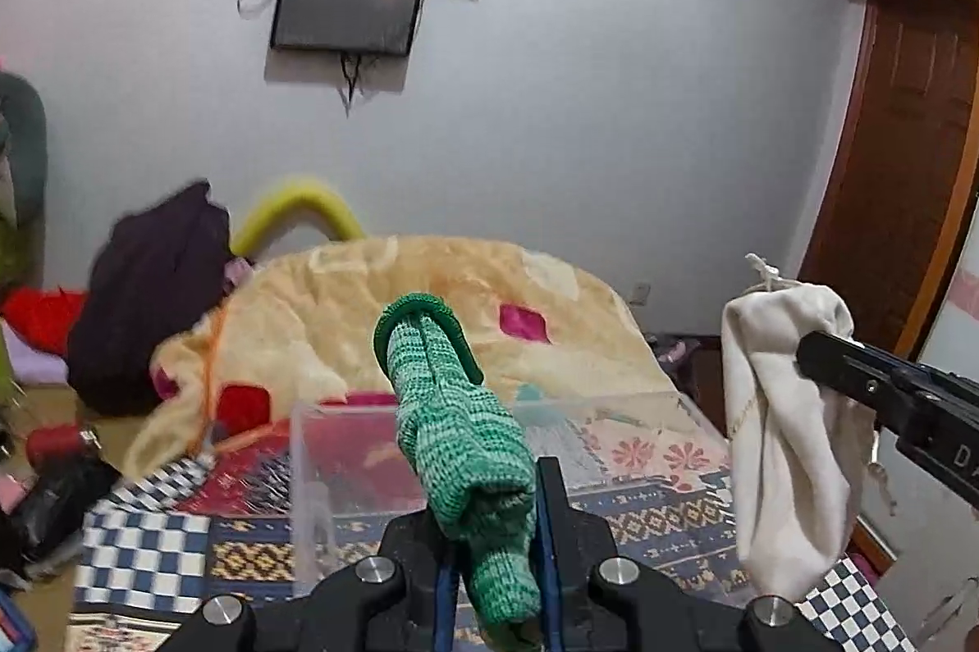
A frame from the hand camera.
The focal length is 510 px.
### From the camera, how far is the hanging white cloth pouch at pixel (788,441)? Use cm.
17.0

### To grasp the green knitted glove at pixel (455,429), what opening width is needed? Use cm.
2.0

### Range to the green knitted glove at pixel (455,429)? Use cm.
8.6

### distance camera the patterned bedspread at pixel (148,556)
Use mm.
220

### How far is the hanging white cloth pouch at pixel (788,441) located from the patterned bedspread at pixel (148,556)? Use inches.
13.0

